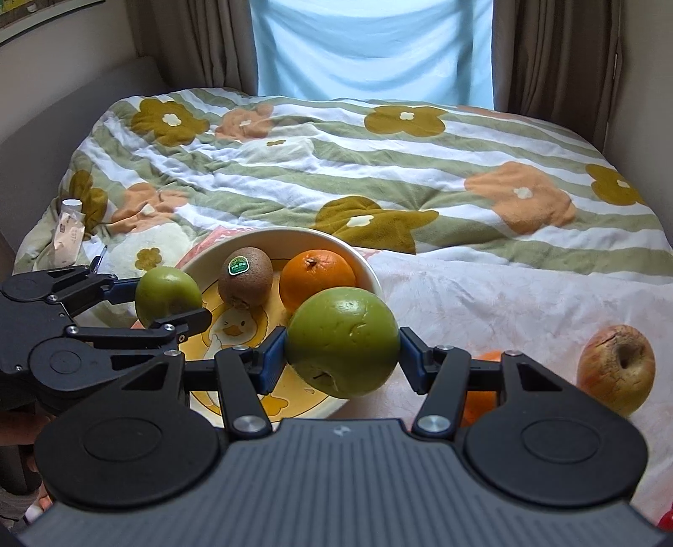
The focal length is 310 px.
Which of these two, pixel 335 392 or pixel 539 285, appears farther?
pixel 539 285

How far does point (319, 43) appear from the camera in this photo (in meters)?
1.214

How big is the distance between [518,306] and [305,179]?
0.638m

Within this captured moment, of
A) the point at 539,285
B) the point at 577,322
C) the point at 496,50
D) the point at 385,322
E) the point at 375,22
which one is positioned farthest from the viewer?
the point at 375,22

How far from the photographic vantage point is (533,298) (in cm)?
25.5

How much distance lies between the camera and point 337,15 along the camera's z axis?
3.598 ft

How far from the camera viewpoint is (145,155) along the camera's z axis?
34.50 inches

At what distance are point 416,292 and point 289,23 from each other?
1468mm

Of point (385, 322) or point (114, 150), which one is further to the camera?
point (114, 150)

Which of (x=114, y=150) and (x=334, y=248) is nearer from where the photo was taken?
(x=334, y=248)

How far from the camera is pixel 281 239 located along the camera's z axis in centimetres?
29.9

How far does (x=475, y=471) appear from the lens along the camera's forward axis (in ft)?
0.140

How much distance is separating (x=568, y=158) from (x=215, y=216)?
3.466 feet

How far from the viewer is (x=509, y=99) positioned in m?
1.104

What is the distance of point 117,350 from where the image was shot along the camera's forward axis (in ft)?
0.422

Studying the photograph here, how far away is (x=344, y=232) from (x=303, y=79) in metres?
1.139

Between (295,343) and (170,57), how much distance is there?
1681 mm

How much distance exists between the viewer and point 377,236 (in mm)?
585

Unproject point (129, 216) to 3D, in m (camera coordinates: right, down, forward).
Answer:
(-0.596, -0.120, 0.740)

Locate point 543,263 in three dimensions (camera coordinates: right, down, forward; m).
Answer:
(0.405, 0.010, 0.528)

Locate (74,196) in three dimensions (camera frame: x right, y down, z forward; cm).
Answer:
(-86.8, -20.2, 73.6)

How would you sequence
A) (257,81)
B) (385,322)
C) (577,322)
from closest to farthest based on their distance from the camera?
(385,322) → (577,322) → (257,81)

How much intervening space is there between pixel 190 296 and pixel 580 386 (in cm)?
29.6
